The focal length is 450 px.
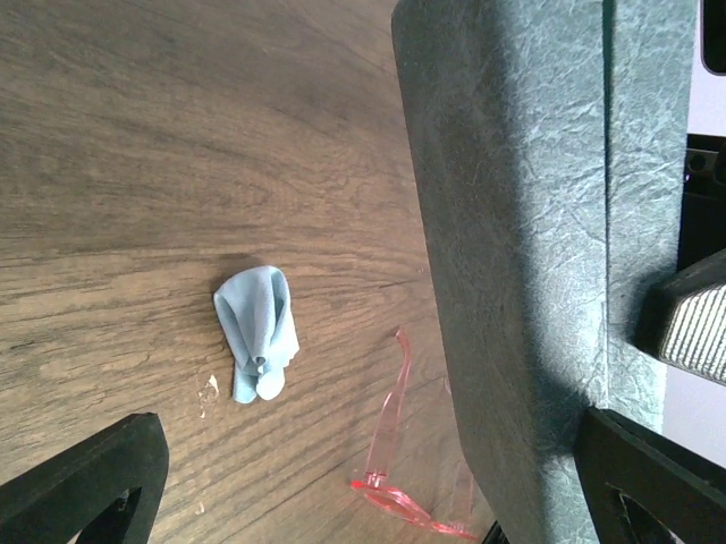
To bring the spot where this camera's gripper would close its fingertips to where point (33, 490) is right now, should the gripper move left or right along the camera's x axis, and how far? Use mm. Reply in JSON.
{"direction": "left", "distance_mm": 47}

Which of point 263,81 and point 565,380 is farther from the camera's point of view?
point 263,81

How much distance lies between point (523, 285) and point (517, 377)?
2.2 cm

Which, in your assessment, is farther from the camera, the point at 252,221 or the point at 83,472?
the point at 252,221

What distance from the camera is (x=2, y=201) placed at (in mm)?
181

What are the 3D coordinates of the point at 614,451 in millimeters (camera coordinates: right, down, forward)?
(45, 32, 80)

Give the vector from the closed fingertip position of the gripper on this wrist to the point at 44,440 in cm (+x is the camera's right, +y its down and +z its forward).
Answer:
(-13.2, 3.2, 8.4)

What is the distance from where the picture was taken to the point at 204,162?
0.878 ft

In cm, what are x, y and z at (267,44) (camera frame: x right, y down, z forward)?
(-7.6, -17.4, 33.3)

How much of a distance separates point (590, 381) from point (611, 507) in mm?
23

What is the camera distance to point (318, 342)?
12.75 inches

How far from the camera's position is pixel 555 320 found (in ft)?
0.281

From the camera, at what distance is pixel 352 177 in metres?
0.397

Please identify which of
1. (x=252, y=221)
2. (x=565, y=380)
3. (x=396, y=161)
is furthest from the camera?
(x=396, y=161)

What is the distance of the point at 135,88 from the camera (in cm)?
23.8

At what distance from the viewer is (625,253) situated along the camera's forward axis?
0.085 m

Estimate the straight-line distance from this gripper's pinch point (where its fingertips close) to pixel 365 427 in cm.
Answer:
27.2

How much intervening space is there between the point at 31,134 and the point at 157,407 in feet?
0.451

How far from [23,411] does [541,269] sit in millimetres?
201

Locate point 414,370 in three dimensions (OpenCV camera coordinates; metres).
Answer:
(0.045, 0.091, 0.431)

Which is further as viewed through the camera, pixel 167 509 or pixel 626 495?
pixel 167 509

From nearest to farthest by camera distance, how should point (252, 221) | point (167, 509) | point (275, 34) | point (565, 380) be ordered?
point (565, 380) < point (167, 509) < point (252, 221) < point (275, 34)

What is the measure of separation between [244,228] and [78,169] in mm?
99

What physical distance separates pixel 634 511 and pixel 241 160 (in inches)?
10.91

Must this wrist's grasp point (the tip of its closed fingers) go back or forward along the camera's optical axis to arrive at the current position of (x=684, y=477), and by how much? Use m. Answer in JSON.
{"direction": "back", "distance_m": 0.032}

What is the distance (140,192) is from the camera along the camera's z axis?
231 mm

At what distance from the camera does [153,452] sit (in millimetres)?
91
